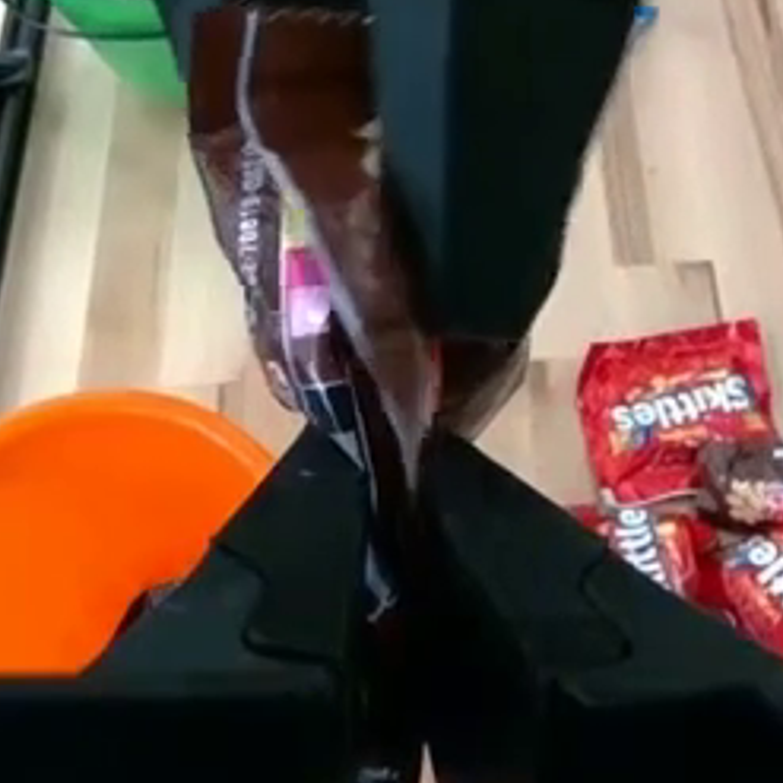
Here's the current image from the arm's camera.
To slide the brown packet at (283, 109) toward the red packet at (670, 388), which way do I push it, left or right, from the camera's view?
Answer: Right
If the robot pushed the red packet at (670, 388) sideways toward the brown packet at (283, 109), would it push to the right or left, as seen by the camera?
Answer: Left
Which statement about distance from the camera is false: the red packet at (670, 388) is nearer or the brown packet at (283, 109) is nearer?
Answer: The red packet is nearer
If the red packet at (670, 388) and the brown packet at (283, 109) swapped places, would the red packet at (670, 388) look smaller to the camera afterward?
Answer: No
